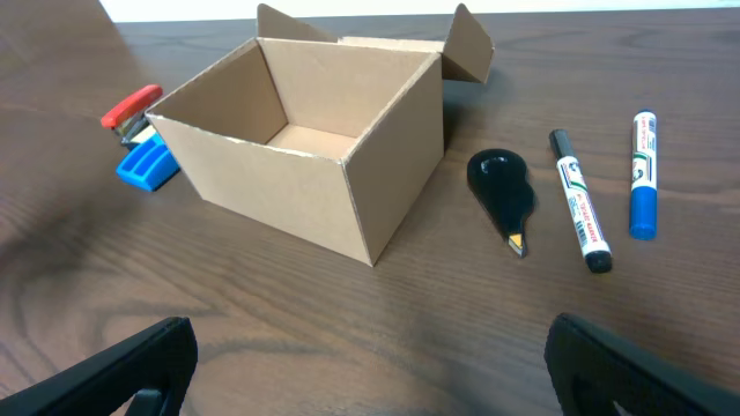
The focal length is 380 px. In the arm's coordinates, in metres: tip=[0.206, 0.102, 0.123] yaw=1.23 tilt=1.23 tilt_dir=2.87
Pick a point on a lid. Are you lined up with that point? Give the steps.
Lid: at (466, 50)
Going straight down, the gripper lands: below the image
Gap right in the image ≈ 0.071 m
Gap up in the image ≈ 0.261 m
Image right, in the arm's axes = (cos(yaw), sin(yaw)) = (cos(1.23), sin(1.23)) = (0.334, 0.942)
Image up, in the arm's axes = (-sin(yaw), cos(yaw)) = (-0.942, 0.334)
Move = gap right × image right + gap up × image up = 0.071 × (0.334, 0.942) + 0.261 × (-0.942, 0.334) = (-0.222, 0.154) m
Target = tip + move = (0.206, 0.102) + (-0.222, 0.154) = (-0.016, 0.256) m
Distance to move = √((-0.222)² + 0.154²) = 0.270 m
Lined up (within 0.02 m)? 0.270 ≥ 0.02, so no
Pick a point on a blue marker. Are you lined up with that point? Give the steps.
Blue marker: at (643, 207)
Going straight down, the gripper lands: below the image
Gap right in the image ≈ 0.167 m
Gap up in the image ≈ 0.139 m
Image right, in the arm's axes = (cos(yaw), sin(yaw)) = (cos(1.23), sin(1.23)) = (0.334, 0.942)
Image up, in the arm's axes = (-sin(yaw), cos(yaw)) = (-0.942, 0.334)
Move = gap right × image right + gap up × image up = 0.167 × (0.334, 0.942) + 0.139 × (-0.942, 0.334) = (-0.075, 0.204) m
Target = tip + move = (0.206, 0.102) + (-0.075, 0.204) = (0.131, 0.306) m
Distance to move = √((-0.075)² + 0.204²) = 0.217 m
Lined up (within 0.02 m)? 0.217 ≥ 0.02, so no
